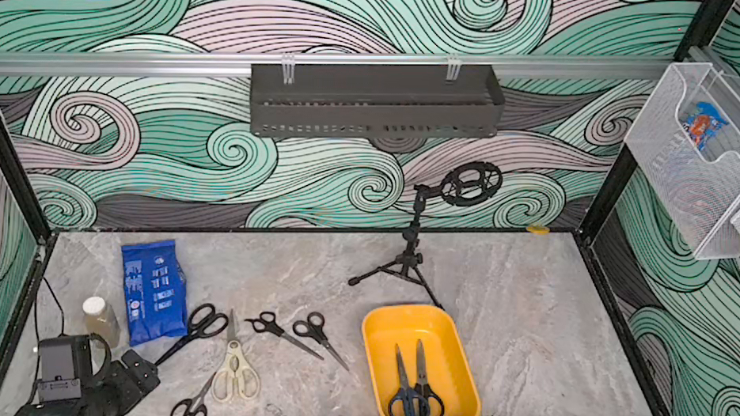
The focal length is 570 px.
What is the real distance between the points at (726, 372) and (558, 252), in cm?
38.9
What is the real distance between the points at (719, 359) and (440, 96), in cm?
61.0
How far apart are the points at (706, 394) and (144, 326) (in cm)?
95.9
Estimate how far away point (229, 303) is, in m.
1.12
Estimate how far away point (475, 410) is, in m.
0.90
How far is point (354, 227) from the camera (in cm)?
128.4
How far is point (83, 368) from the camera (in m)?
0.72
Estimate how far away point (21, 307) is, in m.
1.17
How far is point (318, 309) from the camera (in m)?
1.11
